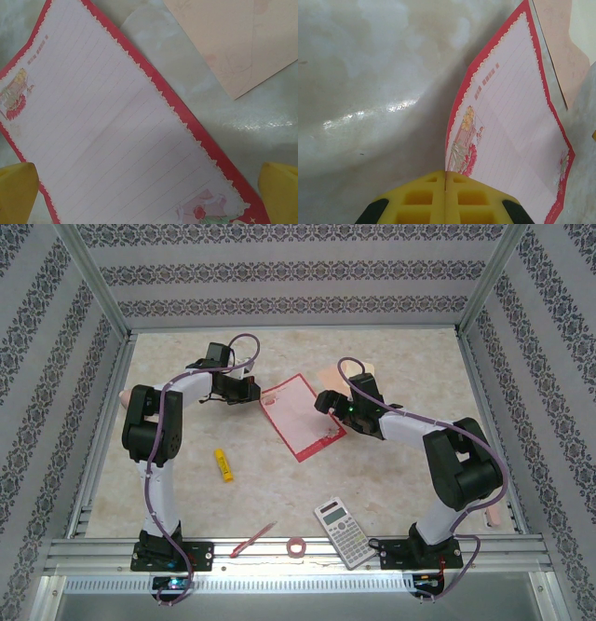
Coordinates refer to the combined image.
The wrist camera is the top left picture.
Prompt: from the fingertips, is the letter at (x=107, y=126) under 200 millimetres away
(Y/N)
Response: Y

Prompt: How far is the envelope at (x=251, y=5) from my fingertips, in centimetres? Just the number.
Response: 10

